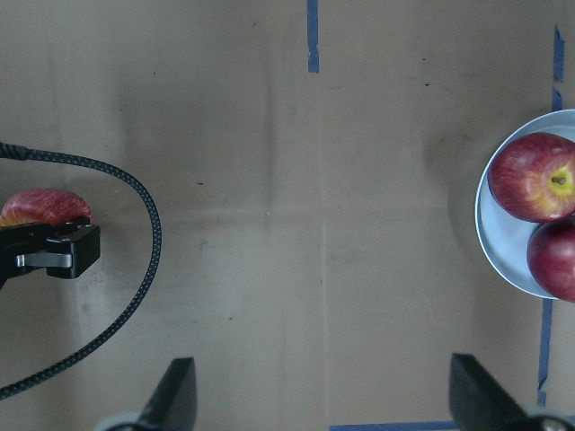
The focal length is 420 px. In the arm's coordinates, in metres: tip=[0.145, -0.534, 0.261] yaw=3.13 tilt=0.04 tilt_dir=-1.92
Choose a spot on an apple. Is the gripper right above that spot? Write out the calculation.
Apple: at (532, 172)
Spot straight below the gripper: (300, 256)
Gap right in the picture ≈ 0.191 m
Gap up in the picture ≈ 0.077 m
Picture right, in the arm's axes = (cos(yaw), sin(yaw)) = (cos(3.13), sin(3.13)) = (-1.000, 0.012)
Picture up, in the arm's axes = (-sin(yaw), cos(yaw)) = (-0.012, -1.000)
Move = gap right × picture right + gap up × picture up = 0.191 × (-1.000, 0.012) + 0.077 × (-0.012, -1.000) = (-0.192, -0.075) m
Goal = tip + move = (0.145, -0.534) + (-0.192, -0.075) = (-0.047, -0.609) m
Distance to move = √((-0.192)² + (-0.075)²) = 0.206 m
Lined up (within 0.02 m)? 0.206 ≥ 0.02, so no
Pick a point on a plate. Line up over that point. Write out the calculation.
Plate: at (504, 233)
Spot straight below the gripper: (300, 256)
Gap right in the picture ≈ 0.204 m
Gap up in the picture ≈ 0.019 m
Picture right, in the arm's axes = (cos(yaw), sin(yaw)) = (cos(3.13), sin(3.13)) = (-1.000, 0.012)
Picture up, in the arm's axes = (-sin(yaw), cos(yaw)) = (-0.012, -1.000)
Move = gap right × picture right + gap up × picture up = 0.204 × (-1.000, 0.012) + 0.019 × (-0.012, -1.000) = (-0.204, -0.017) m
Goal = tip + move = (0.145, -0.534) + (-0.204, -0.017) = (-0.059, -0.551) m
Distance to move = √((-0.204)² + (-0.017)²) = 0.205 m
Lined up to begin with (within 0.02 m)? 0.205 ≥ 0.02, so no
